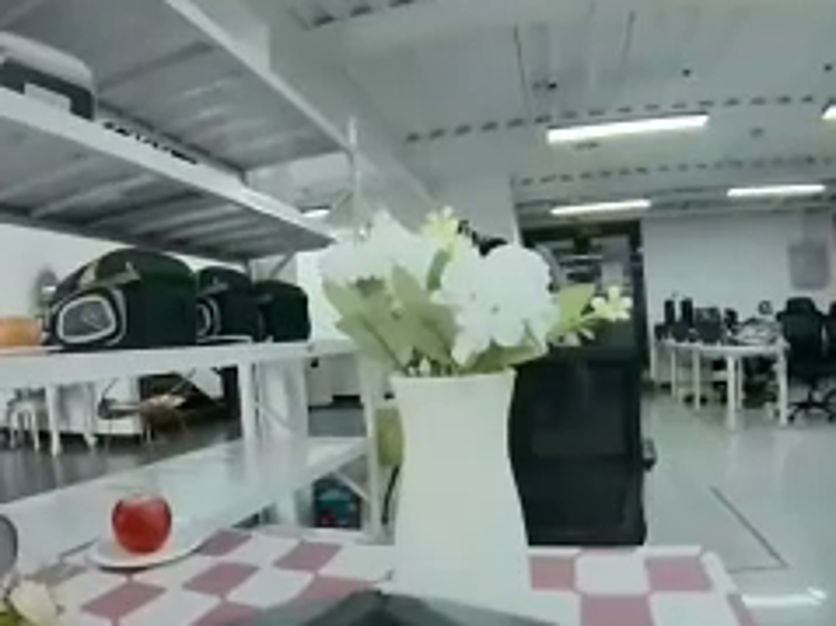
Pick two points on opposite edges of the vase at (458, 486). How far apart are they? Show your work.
Physical span ≈ 7.3 cm
Endpoints: (397, 486), (515, 486)
Span in the image = 515 − 397 = 118 px
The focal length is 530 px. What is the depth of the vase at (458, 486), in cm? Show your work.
Distance = focal length × physical span / span in the image = 530 × 7.3 / 118 = 32.8 cm
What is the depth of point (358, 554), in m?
0.620
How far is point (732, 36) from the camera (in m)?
2.889
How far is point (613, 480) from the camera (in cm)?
138.8
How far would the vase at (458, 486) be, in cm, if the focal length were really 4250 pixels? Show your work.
Distance = focal length × physical span / span in the image = 4250 × 7.3 / 118 = 262.9 cm
